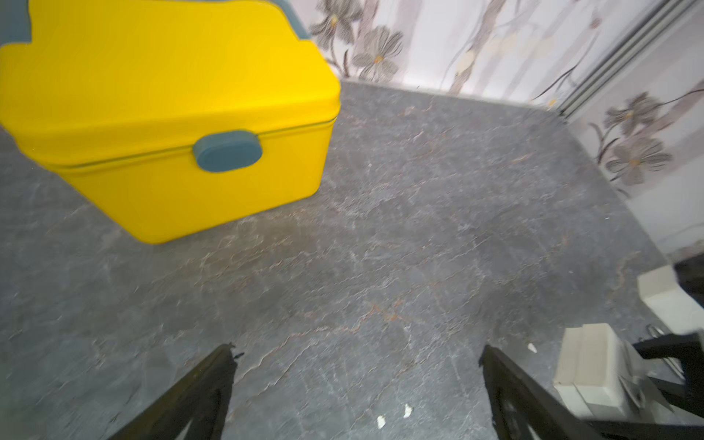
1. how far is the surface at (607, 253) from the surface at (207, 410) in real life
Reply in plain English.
As the crow flies, the surface at (207, 410) to the surface at (607, 253) is 62.0 cm.
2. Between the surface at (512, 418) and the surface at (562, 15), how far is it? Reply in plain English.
Taking depth into account, the surface at (562, 15) and the surface at (512, 418) are 71.8 cm apart.
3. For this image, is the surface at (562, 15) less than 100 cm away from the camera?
yes
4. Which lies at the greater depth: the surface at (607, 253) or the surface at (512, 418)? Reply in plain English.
From the camera's viewpoint, the farther of the surface at (607, 253) and the surface at (512, 418) is the surface at (607, 253).
